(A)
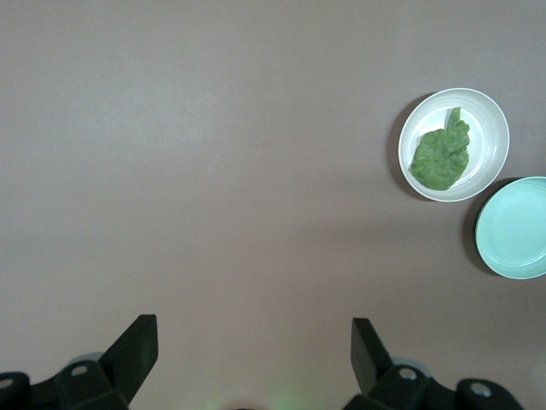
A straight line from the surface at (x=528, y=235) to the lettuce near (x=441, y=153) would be 246 millimeters long.
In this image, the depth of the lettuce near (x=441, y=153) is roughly 589 millimeters.
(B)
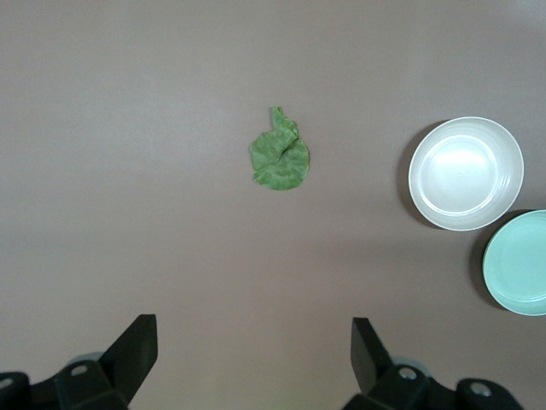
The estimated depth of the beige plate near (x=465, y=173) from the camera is 582 millimeters.
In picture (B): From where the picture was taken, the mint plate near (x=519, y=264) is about 607 millimeters away.
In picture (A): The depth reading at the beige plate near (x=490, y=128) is 583 millimeters.
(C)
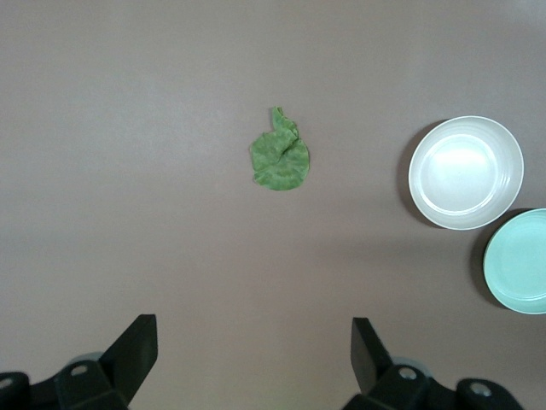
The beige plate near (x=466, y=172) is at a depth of 583 millimeters.
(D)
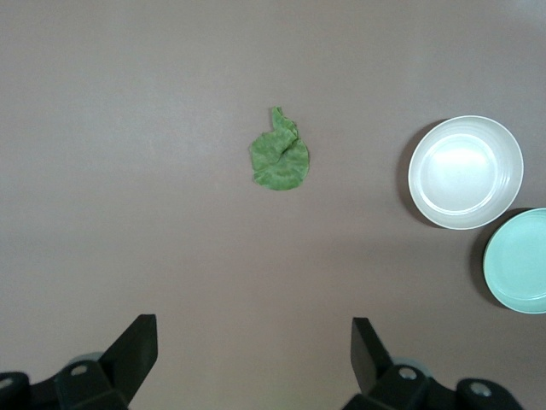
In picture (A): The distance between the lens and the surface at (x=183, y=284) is 637 millimeters.
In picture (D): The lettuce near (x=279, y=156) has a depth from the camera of 584 millimeters.
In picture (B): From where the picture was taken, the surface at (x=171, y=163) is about 599 millimeters away.
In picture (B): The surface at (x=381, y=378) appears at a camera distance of 109 millimeters.
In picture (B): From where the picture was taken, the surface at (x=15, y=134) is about 597 millimeters away.
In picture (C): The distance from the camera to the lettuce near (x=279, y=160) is 590 millimeters.
